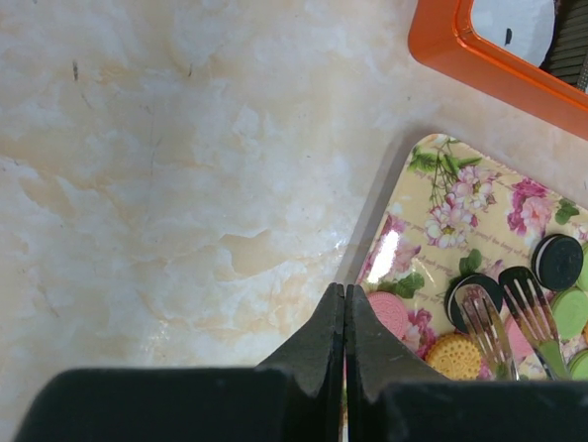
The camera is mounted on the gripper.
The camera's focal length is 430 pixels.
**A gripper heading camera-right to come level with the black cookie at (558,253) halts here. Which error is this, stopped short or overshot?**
stopped short

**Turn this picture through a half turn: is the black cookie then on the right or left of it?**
left

